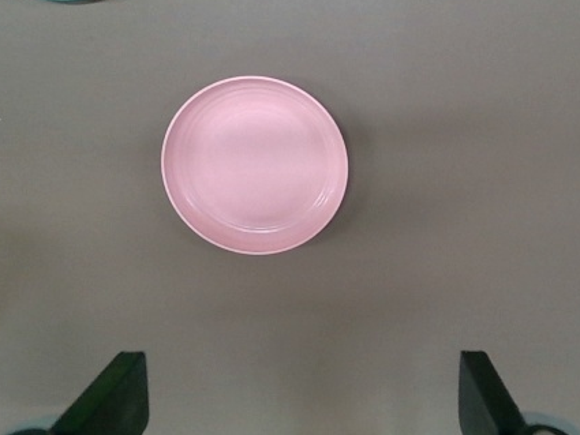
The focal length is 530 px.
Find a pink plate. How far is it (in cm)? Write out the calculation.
Location: (254, 153)
Opposite edges: (161, 165), (347, 165)
Size in pixels = 347 - 161 = 186 px
True size ≈ 19.7 cm
Depth = focal length * true size / size in pixels = 530 * 19.7 / 186 = 56.1 cm
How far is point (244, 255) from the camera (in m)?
0.619
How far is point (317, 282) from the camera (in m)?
0.628
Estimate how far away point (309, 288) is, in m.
0.631
